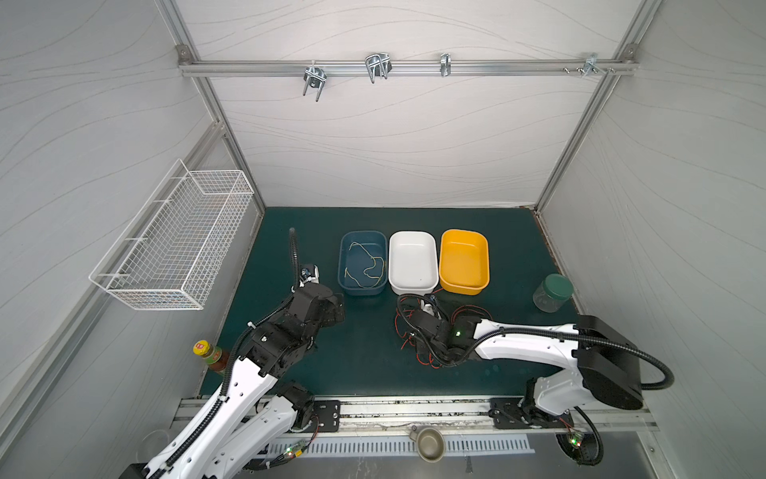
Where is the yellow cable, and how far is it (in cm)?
(373, 258), 106.7 cm
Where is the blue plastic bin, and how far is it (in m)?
(362, 260), 1.066 m
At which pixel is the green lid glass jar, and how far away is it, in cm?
(548, 297), 88.1 cm
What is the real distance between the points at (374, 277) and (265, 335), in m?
0.512
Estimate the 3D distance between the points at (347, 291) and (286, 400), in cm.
39.2
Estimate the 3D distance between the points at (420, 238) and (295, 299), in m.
0.601
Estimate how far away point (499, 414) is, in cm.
74.9
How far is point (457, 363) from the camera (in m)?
0.571
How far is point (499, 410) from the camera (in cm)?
75.6
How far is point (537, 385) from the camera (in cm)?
66.2
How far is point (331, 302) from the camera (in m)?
0.556
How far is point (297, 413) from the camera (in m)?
0.628
